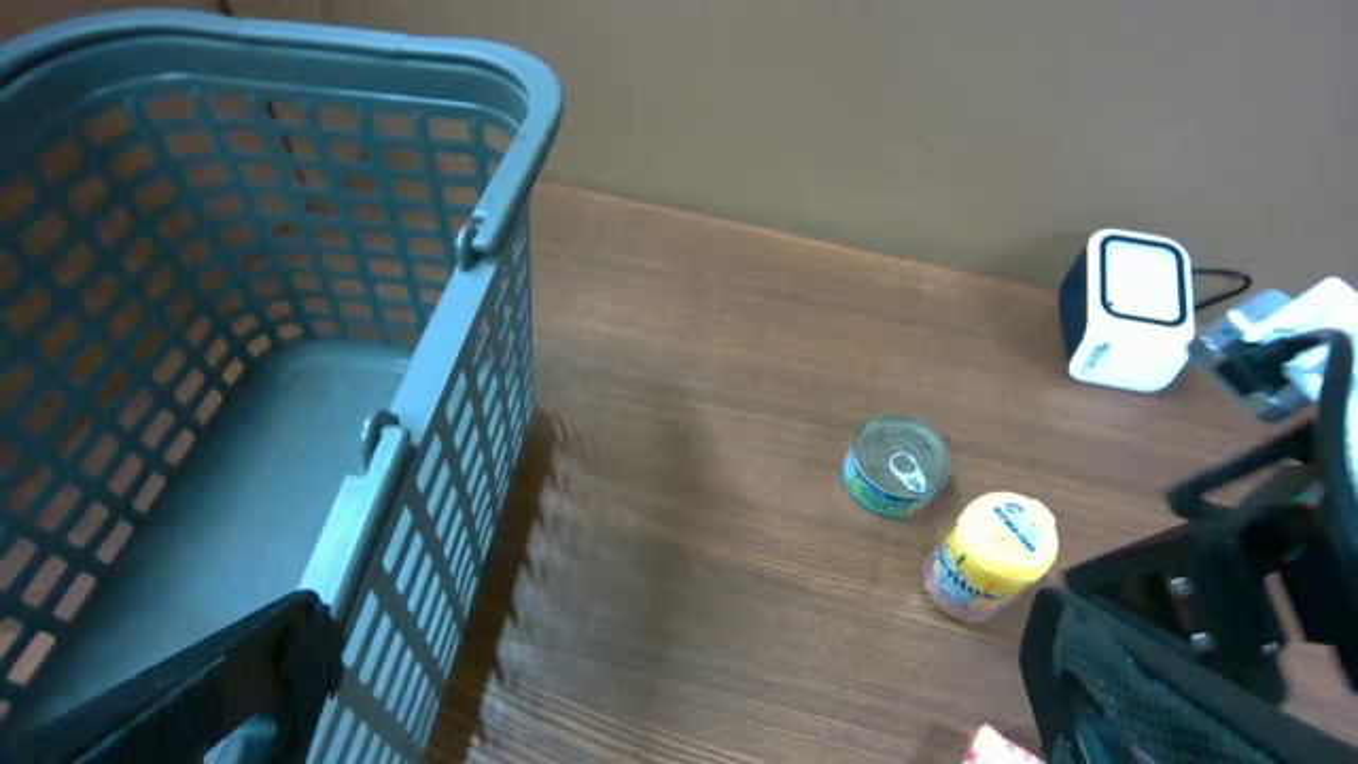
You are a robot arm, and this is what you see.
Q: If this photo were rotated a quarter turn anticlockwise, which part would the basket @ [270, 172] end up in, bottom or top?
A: bottom
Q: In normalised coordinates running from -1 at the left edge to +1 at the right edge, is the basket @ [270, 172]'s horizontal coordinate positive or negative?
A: negative
